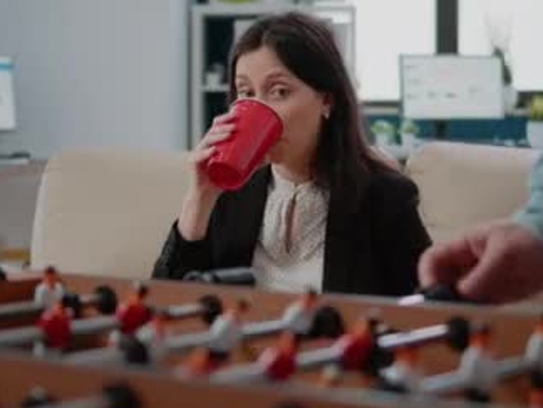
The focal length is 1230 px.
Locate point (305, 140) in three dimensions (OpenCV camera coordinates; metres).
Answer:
(0.07, -0.13, 2.54)

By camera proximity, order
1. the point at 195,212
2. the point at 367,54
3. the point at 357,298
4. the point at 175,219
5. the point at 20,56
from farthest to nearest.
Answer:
the point at 367,54
the point at 20,56
the point at 175,219
the point at 195,212
the point at 357,298

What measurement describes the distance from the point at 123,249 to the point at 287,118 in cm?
66

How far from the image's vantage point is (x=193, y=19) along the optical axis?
5.63 m

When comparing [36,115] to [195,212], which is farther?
[36,115]

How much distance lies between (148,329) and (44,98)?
4.14 m

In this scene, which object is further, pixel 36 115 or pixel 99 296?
pixel 36 115

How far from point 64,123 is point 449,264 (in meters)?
4.01

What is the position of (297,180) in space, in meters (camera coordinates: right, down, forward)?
(0.05, -0.05, 2.58)

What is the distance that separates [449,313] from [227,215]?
138 centimetres

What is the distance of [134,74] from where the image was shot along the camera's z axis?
17.1ft

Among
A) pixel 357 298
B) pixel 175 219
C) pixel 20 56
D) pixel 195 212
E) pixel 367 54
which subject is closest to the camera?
pixel 357 298

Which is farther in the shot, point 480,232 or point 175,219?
point 175,219

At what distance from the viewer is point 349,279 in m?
2.43

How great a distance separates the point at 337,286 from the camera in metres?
2.39

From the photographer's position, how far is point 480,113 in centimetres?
587

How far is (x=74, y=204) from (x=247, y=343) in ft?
6.08

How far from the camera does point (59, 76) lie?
17.0ft

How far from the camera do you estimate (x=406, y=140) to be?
580 centimetres

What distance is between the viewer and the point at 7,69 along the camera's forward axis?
4858mm

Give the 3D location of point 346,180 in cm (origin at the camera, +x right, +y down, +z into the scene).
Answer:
(15, -5, 252)

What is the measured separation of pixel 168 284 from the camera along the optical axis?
4.63 feet

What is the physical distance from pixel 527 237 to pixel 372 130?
4.58 meters
